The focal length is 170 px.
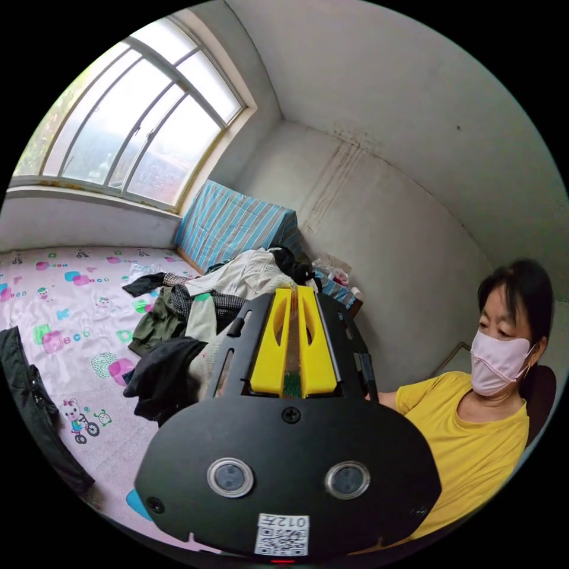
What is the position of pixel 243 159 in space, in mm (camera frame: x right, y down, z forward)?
(-665, -1943, 1985)

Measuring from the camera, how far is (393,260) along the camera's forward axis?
2.03 metres

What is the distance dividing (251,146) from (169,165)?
49.30 inches

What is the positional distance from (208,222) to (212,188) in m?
0.43

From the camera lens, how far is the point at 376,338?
7.388 feet

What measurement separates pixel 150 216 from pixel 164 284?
89.2cm

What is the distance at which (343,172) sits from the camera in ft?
6.35

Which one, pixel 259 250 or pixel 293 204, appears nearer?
pixel 259 250

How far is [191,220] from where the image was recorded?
1711 millimetres

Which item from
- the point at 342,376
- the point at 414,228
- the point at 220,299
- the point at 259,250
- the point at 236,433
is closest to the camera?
the point at 236,433

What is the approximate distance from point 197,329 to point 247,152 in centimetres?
258.0

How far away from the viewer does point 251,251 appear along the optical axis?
118.9 centimetres

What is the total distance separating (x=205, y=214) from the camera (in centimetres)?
165.1

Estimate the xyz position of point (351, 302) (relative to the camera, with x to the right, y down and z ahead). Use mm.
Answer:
(628, 121, 1573)

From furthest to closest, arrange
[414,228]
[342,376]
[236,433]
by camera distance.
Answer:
1. [414,228]
2. [342,376]
3. [236,433]

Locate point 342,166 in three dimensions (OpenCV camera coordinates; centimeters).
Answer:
(76.9, -174.6, 191.8)

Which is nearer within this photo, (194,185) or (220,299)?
(220,299)

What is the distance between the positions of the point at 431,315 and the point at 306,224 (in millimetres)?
2361

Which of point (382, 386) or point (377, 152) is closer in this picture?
point (377, 152)

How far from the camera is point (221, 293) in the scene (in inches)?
33.42

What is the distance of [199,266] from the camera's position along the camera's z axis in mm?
1729

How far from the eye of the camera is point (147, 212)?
1.22m

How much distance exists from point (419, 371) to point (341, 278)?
237.6 cm
